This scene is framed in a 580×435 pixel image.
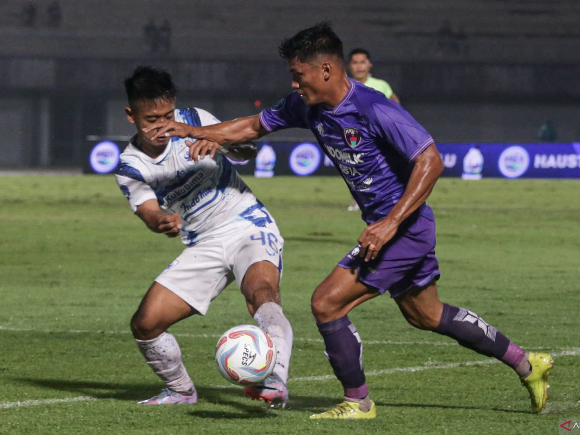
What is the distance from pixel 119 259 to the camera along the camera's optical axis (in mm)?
24541

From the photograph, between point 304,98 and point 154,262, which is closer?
point 304,98

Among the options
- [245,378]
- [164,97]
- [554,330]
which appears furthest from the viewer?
[554,330]

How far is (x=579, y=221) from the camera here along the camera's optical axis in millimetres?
34165

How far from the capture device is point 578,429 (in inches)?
363

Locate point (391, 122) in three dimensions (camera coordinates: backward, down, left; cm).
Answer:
(-948, -42, -45)

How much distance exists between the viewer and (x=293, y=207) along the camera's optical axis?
38.3 metres

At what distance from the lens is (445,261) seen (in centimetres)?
2415

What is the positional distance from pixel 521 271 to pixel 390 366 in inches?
389

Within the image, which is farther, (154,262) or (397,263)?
(154,262)

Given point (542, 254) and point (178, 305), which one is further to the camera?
point (542, 254)

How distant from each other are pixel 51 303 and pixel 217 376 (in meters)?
6.16

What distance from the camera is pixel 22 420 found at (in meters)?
9.80

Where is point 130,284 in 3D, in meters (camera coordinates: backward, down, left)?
(-20.63, 0.64, 1.54)

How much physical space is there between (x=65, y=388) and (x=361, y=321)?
5.36 meters

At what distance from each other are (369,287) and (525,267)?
532 inches

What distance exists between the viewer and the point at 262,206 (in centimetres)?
1206

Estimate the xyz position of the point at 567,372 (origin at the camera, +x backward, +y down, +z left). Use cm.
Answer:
(-1220, 88, -158)

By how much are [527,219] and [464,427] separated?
82.9 ft

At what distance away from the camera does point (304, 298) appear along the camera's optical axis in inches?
742

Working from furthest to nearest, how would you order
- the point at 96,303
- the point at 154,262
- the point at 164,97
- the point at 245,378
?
1. the point at 154,262
2. the point at 96,303
3. the point at 164,97
4. the point at 245,378

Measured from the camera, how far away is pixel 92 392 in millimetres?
11404

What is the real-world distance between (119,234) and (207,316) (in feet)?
42.5
